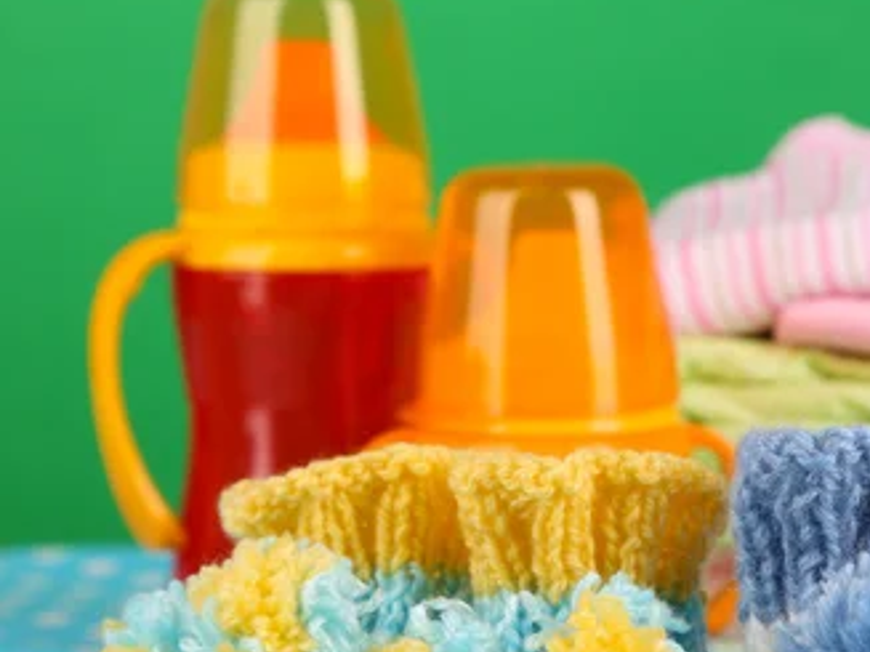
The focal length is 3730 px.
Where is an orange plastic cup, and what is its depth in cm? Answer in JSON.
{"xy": [549, 320], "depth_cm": 91.5}
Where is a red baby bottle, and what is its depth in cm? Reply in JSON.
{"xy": [280, 248], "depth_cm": 104.7}
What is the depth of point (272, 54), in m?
1.050
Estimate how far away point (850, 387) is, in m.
1.140
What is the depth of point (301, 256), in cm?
104.7
